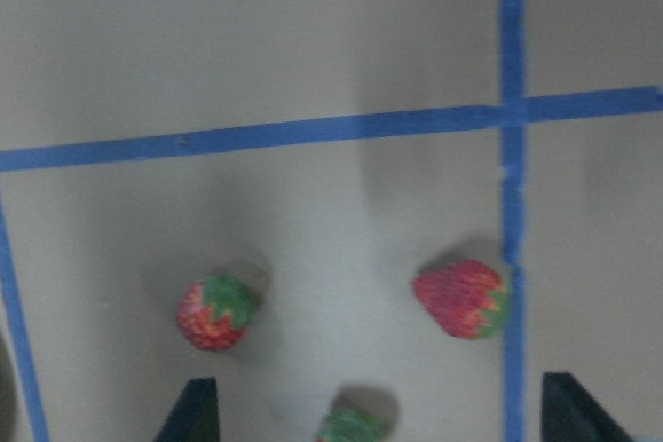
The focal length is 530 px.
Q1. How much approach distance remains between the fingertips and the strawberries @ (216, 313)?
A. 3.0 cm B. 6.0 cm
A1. B

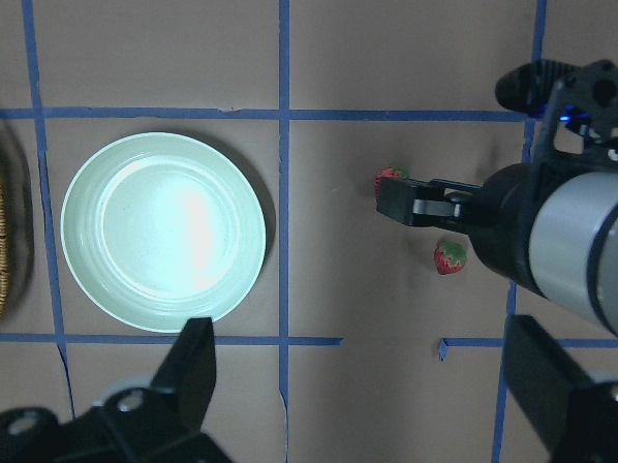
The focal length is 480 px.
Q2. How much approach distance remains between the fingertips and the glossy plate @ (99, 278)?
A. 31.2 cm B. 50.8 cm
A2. A

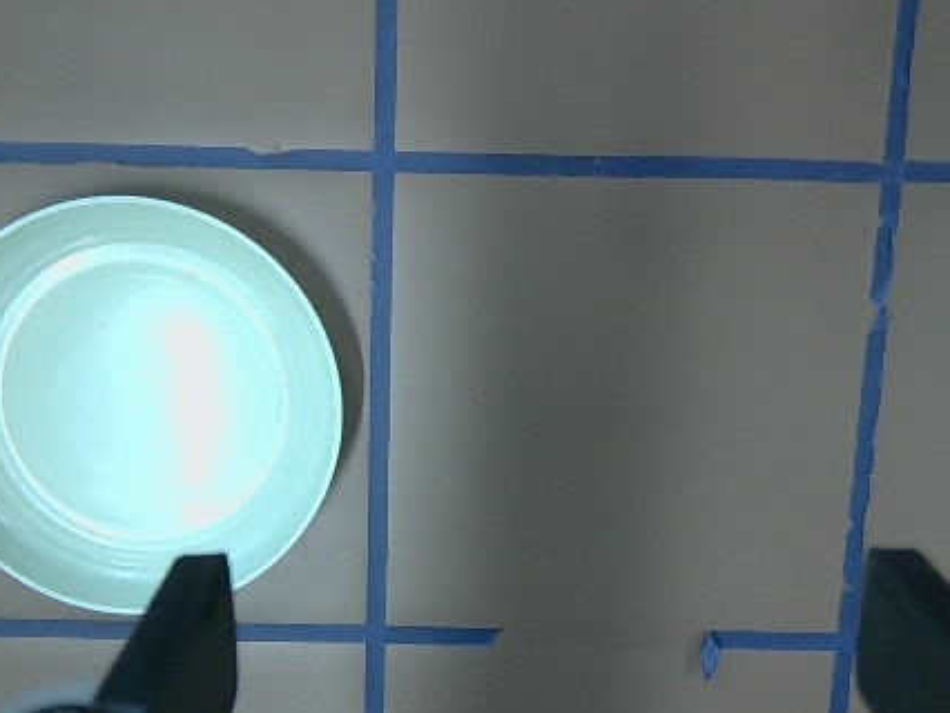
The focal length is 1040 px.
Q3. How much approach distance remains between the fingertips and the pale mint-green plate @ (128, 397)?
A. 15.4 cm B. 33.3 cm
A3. B

